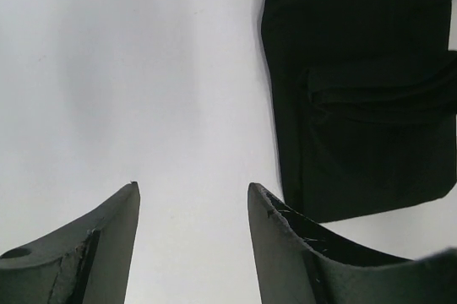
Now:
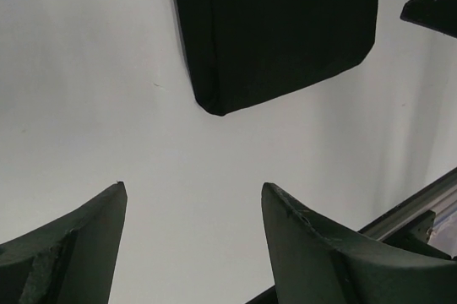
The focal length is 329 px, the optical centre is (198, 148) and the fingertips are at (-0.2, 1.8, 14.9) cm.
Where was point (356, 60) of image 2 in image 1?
[438, 194]
